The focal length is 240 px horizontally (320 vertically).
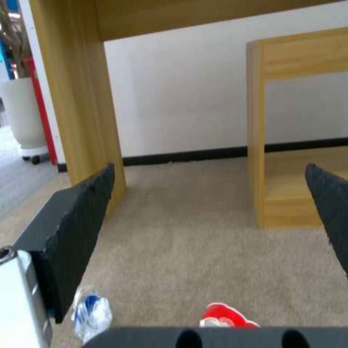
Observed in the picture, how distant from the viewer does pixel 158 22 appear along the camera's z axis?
99.9 centimetres

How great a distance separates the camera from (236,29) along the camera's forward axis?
117.9 cm

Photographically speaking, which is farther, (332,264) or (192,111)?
(192,111)

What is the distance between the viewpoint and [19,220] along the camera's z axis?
1143 millimetres

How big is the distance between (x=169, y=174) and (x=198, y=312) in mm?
784

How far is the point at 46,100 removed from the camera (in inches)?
58.67

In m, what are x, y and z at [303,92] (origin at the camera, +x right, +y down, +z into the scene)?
(0.685, -0.325, 1.182)

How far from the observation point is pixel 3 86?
1.690 m

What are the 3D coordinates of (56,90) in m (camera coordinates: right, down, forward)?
(-0.372, -0.200, 0.777)

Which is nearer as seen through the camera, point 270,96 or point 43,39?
point 43,39

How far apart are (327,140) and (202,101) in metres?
0.703

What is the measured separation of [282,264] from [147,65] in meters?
1.037

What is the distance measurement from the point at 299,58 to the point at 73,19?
0.767m

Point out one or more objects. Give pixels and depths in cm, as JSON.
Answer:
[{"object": "red cup", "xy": [226, 316], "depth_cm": 52.0}]

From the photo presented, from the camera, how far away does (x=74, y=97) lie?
2.829 ft

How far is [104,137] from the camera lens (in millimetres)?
1046

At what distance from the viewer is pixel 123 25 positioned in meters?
1.031

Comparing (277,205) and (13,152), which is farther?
(13,152)
